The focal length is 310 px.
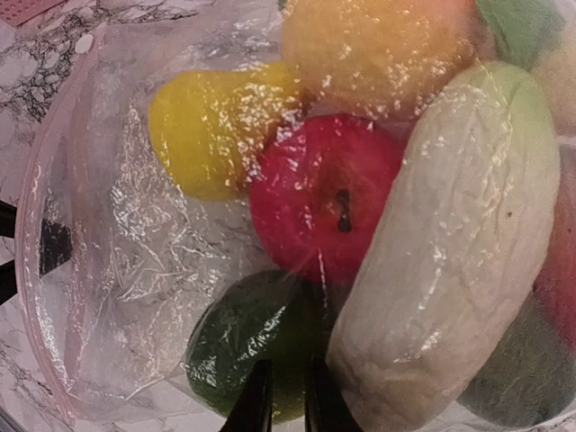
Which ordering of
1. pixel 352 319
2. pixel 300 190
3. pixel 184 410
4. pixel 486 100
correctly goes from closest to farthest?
pixel 486 100 < pixel 352 319 < pixel 300 190 < pixel 184 410

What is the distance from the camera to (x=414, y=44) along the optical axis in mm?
80

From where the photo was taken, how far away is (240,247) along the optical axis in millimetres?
181

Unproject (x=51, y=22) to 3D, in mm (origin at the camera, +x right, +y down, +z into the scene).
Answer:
(-286, -238, 260)

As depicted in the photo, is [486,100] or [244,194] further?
[244,194]

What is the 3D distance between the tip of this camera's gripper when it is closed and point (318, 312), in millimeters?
26

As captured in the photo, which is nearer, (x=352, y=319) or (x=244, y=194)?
(x=352, y=319)

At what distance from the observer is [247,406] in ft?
0.214

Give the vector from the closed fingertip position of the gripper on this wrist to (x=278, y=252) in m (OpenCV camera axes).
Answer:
(-0.003, -0.036, 0.029)

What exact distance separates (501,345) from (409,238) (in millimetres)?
58

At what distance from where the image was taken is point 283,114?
0.118 meters

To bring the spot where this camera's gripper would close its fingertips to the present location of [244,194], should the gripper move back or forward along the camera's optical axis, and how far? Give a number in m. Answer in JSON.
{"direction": "forward", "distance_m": 0.037}

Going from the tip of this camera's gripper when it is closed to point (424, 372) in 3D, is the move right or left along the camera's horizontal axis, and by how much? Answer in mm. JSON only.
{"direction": "right", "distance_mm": 35}

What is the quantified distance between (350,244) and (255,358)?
5.4 cm

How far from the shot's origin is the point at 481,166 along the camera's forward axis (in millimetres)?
64

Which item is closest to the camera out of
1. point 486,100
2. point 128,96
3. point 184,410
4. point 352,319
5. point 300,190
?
point 486,100

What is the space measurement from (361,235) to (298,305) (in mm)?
35

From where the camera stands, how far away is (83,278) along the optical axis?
0.626 feet

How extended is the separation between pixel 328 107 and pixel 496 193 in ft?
0.231

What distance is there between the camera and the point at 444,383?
0.068 meters

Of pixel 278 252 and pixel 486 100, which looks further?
pixel 278 252

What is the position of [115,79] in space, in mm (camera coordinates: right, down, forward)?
(-138, -112, 217)

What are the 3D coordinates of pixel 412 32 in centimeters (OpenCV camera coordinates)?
(4.0, -5.5, 7.8)

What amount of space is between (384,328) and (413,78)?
7.5 centimetres

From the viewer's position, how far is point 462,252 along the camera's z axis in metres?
0.066

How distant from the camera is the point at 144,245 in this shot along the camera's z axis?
0.621 feet

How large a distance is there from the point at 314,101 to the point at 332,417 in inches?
4.14
